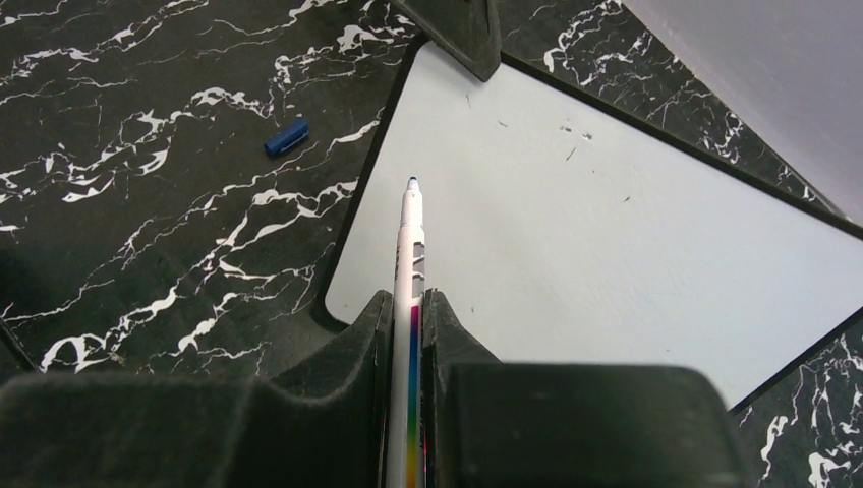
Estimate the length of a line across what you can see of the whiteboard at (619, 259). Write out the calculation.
Actual size ≈ 29.5 cm
Edge pixels: (370, 175), (829, 331)
Size in pixels = √((829 − 370)² + (331 − 175)²) = 485 px
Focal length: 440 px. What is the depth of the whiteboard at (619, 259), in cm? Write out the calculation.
Distance = focal length × actual size ÷ size in pixels = 440 × 29.5 ÷ 485 = 26.8 cm
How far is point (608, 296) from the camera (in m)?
0.281
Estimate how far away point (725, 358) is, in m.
0.291
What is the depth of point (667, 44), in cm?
56.2
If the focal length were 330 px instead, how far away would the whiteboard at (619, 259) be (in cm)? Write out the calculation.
Distance = focal length × actual size ÷ size in pixels = 330 × 29.5 ÷ 485 = 20.1 cm
